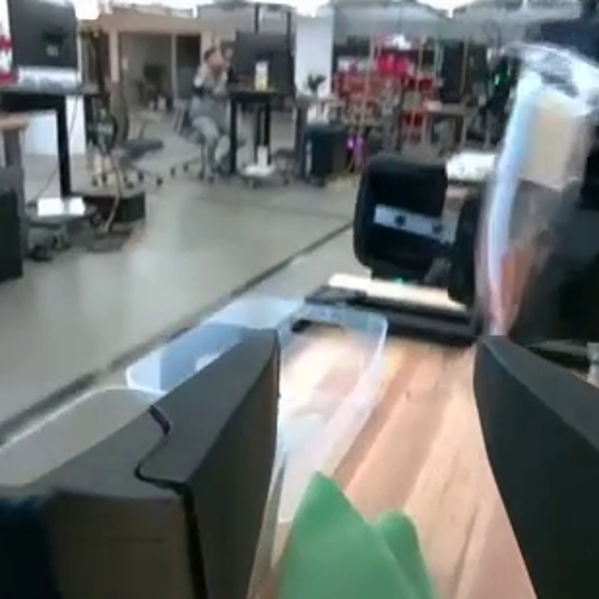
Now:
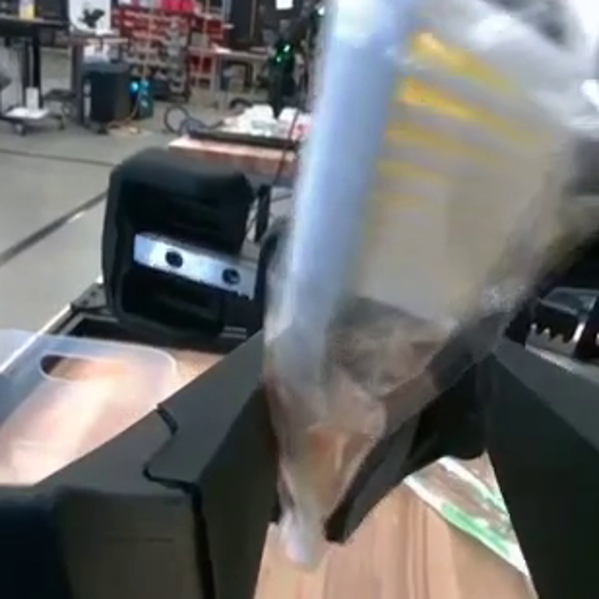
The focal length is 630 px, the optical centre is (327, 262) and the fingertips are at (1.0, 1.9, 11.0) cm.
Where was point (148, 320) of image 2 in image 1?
[385, 262]
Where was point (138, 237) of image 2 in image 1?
[377, 207]
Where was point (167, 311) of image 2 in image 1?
[395, 258]
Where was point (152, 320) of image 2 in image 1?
[387, 262]
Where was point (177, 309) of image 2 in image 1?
[401, 257]
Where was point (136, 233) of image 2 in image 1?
[376, 205]
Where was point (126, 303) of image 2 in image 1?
[370, 253]
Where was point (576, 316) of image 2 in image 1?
out of view
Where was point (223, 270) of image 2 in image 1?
[432, 226]
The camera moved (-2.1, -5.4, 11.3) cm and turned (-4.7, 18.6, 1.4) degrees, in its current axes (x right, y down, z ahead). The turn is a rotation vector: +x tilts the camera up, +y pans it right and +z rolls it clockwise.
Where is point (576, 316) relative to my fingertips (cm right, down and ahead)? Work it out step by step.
In image 1: out of view, so can't triangulate
Estimated depth ≈ 18.5 cm
Right of the camera = (x − centre x) × depth / focal length = (576 − 327) × 18.5 / 630 = 7.3 cm
Down from the camera = (y − centre y) × depth / focal length = (316 − 262) × 18.5 / 630 = 1.6 cm
Offset = (right, down, depth) − fingertips = (7.3, 1.6, 18.5) − (1.0, 1.9, 11.0) = (6.3, -0.3, 7.5) cm
Between the fingers? no
